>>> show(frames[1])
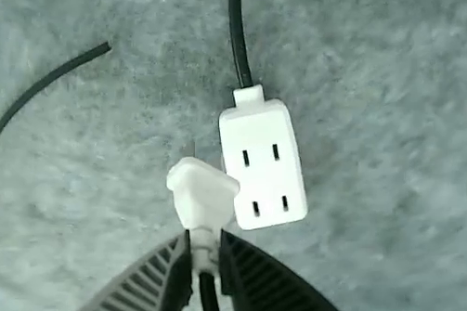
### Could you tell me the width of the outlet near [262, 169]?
30 millimeters

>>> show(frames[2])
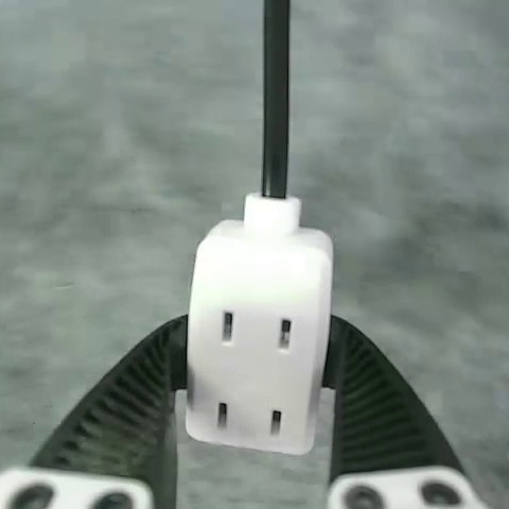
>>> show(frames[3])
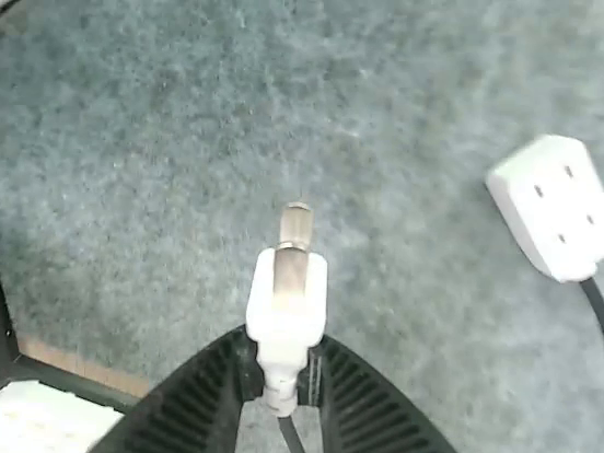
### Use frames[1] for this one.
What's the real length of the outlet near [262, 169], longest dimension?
57 millimeters

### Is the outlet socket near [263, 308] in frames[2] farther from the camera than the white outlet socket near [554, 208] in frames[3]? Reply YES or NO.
NO

